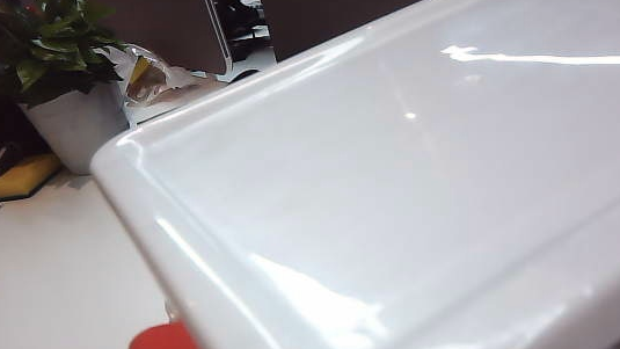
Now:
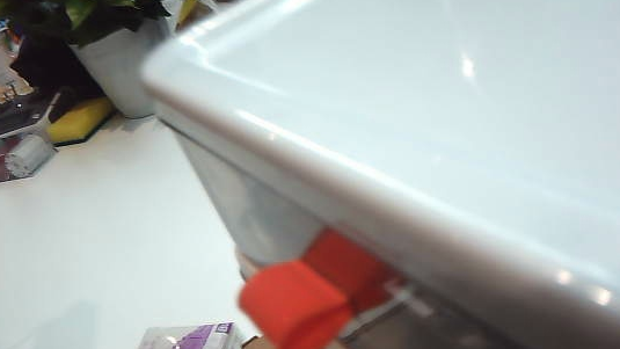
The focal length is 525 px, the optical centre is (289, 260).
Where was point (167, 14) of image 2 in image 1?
[119, 79]
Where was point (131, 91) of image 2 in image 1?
[79, 149]
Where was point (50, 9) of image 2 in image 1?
[0, 70]
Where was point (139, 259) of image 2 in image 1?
[81, 320]
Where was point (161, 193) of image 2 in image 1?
[106, 252]
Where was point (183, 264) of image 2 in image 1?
[126, 326]
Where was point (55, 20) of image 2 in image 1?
[5, 81]
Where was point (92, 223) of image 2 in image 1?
[32, 282]
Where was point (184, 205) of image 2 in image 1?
[129, 266]
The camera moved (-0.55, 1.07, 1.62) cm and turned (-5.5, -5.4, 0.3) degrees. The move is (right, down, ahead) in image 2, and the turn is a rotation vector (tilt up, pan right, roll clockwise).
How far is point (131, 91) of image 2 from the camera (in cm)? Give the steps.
In image 1: (79, 149)
Lens distortion: small
Without the rotation = (79, 149) rotated by (5.5, 5.4, -0.3) degrees = (129, 101)
Shift in y = 101 - 91 = 10 px
Pixels from centre = 101 - 260 = -159 px
Depth = (focal length * move down - pixels from centre * move ahead) / shift = (525 * 1.07 - (-159) * 1.62) / 10 = (561.75 - (-257.58)) / 10 = 819.33 / 10 = 81.9 cm
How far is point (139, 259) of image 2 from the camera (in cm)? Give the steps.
In image 1: (81, 320)
Lens distortion: small
Without the rotation = (81, 320) rotated by (5.5, 5.4, -0.3) degrees = (138, 269)
Shift in y = 269 - 259 = 10 px
Pixels from centre = 269 - 260 = 9 px
Depth = (focal length * move down - pixels from centre * move ahead) / shift = (525 * 1.07 - 9 * 1.62) / 10 = (561.75 - 14.58) / 10 = 547.17 / 10 = 54.7 cm
